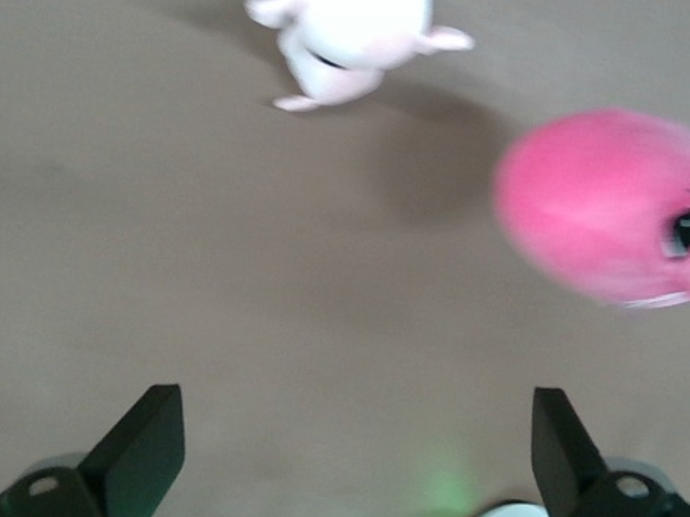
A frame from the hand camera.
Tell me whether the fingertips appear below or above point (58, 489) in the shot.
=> Above
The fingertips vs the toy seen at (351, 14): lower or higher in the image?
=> Lower
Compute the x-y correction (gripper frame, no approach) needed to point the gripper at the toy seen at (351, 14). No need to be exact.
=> 2 cm left / 17 cm up
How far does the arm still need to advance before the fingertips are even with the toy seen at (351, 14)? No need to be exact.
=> About 28 cm
